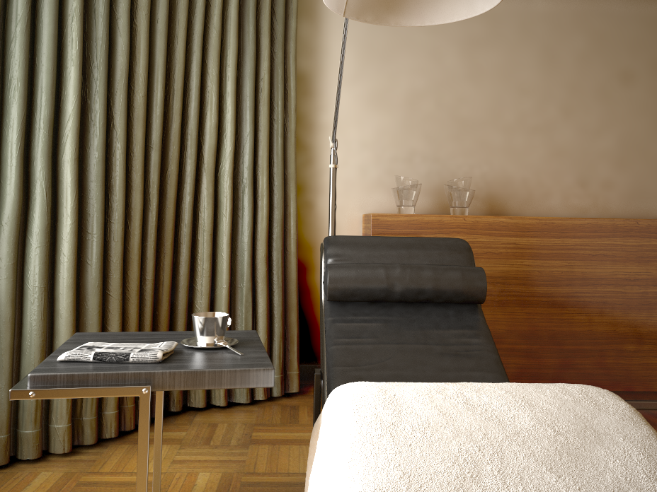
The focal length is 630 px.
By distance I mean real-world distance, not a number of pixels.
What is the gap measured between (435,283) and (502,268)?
91 cm

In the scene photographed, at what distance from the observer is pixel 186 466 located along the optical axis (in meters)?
2.23

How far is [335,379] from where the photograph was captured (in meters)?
1.94

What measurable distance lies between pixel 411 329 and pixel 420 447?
1.05 meters

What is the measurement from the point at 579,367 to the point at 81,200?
2.32 meters

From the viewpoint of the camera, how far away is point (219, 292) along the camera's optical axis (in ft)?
9.40

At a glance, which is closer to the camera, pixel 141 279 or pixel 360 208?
pixel 141 279

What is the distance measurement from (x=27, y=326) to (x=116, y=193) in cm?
57

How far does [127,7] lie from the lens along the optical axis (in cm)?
239

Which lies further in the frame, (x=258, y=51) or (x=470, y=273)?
(x=258, y=51)

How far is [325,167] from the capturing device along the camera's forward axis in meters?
3.35

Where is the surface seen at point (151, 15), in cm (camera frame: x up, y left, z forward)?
(96, 74, 253)

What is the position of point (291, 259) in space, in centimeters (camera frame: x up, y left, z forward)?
(-6, 18, 311)

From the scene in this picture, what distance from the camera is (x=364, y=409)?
1.21 meters

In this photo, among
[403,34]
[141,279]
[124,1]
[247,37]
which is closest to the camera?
[124,1]

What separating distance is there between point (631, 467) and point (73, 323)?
1.86 m

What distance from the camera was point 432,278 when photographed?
2.18 metres

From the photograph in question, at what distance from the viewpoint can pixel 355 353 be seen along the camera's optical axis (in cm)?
203

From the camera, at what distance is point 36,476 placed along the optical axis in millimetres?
2119

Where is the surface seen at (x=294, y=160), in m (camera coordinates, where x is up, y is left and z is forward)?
(0.43, 0.17, 3.11)

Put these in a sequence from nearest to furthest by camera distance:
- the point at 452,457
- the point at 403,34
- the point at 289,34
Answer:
1. the point at 452,457
2. the point at 289,34
3. the point at 403,34

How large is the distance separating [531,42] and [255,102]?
159 centimetres

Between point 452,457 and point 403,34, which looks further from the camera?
point 403,34
